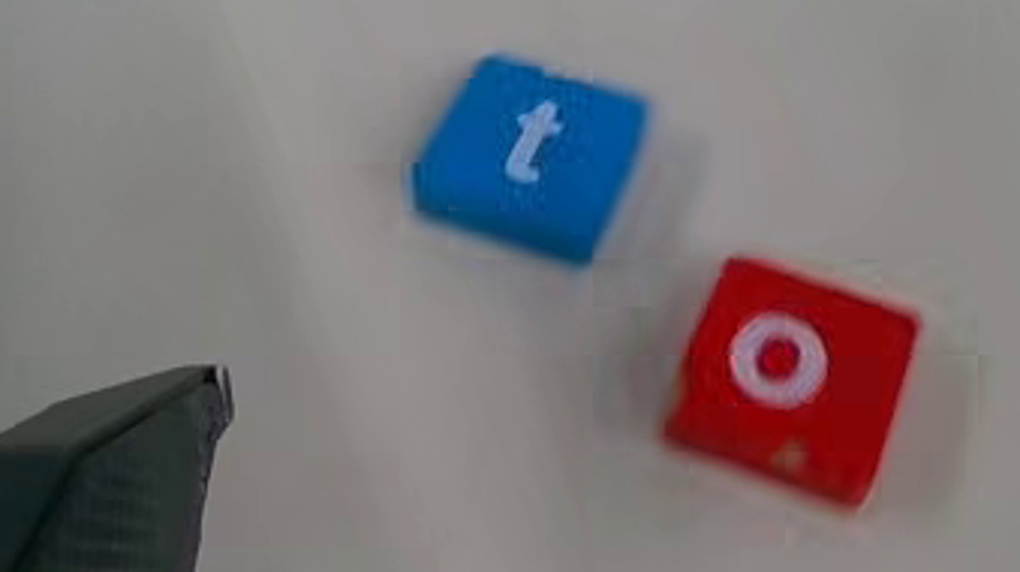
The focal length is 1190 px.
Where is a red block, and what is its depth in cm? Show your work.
Location: (795, 365)
Endpoints: (689, 344), (891, 414)
Apparent size = √((891 - 689)² + (414 - 344)²) = 214 px
Real size ≈ 3.1 cm
Distance from the camera = focal length · real size / apparent size = 1190 · 3.1 / 214 = 17.2 cm
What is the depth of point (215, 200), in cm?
20.7
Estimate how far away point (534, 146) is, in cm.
19.7
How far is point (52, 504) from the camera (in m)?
0.070
